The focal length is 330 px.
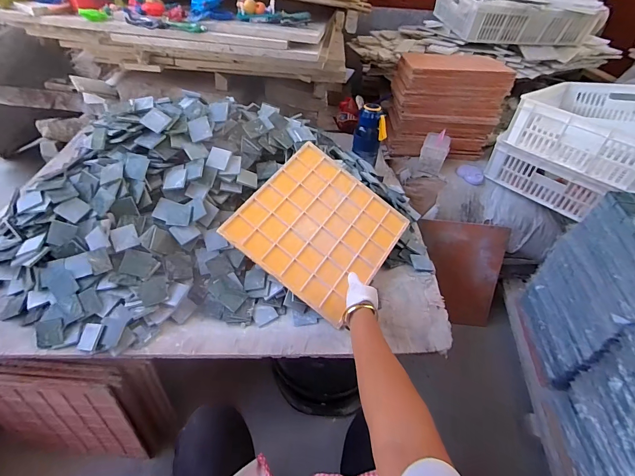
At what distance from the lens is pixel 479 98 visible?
116.3 cm

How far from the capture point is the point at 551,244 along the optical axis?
130.5 centimetres

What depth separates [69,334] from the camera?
650 millimetres

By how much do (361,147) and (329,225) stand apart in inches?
17.15

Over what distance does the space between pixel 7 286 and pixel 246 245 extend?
55.8 centimetres

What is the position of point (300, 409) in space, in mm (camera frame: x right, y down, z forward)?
(-54, 536, 1028)

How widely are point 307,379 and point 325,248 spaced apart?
443 millimetres

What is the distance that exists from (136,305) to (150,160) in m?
0.327

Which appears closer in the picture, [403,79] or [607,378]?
[607,378]

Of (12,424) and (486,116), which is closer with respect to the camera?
(12,424)

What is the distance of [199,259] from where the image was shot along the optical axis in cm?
74.6

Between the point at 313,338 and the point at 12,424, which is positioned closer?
the point at 313,338

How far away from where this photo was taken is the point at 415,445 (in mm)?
384

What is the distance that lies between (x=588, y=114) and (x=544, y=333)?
1.073 metres

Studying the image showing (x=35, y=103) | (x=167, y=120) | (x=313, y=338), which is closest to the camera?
(x=313, y=338)

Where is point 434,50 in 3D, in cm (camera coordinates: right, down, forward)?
(51.8, -83.3, 146.1)

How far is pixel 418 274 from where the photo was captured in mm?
815

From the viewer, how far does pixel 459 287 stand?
1299 millimetres

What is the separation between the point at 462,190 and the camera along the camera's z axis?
1.228 meters

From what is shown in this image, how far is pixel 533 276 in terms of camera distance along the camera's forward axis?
126.9cm

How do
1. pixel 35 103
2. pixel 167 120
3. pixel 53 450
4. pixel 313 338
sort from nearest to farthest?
1. pixel 313 338
2. pixel 167 120
3. pixel 53 450
4. pixel 35 103

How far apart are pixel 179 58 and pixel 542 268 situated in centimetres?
158.2

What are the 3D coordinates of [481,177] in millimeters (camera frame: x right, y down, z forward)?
(622, -228, 1248)
